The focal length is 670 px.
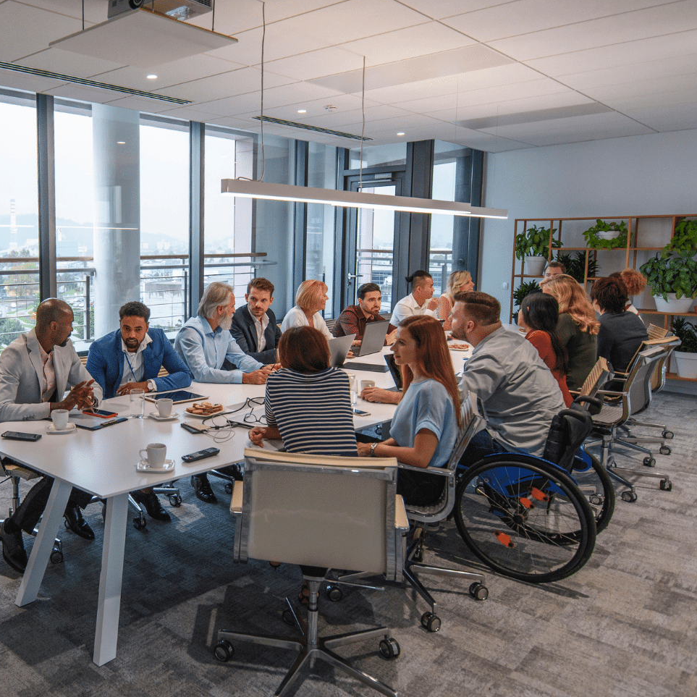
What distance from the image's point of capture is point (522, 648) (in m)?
2.57

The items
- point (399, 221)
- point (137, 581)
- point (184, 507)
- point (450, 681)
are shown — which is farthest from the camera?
point (399, 221)

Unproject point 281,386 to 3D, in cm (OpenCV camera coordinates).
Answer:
(-25, 15, 254)

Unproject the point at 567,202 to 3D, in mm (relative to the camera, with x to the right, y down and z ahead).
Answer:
(2639, -1764, 8140)

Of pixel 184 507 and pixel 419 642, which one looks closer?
pixel 419 642

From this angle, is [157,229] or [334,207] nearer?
[157,229]

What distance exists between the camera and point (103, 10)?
11.6 feet

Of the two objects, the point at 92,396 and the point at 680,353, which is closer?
the point at 92,396

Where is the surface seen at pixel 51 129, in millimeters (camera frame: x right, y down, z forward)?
(-2515, -1847, 5629)

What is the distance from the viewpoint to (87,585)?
9.66 ft

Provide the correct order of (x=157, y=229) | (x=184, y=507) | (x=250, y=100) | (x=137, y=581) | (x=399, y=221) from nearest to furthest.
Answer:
(x=137, y=581), (x=184, y=507), (x=250, y=100), (x=157, y=229), (x=399, y=221)

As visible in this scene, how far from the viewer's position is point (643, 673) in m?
2.44

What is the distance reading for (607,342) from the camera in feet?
16.4

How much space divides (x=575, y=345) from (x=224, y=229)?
415 centimetres

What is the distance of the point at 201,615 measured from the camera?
2.73m

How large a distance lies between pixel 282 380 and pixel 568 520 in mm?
1793

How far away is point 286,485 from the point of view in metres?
2.02

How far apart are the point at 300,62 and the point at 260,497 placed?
334 centimetres

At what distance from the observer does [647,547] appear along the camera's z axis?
351 cm

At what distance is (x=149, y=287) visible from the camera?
21.8 feet

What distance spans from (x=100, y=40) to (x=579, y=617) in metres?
3.26

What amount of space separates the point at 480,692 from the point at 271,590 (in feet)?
3.40

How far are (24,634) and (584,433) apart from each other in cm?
250
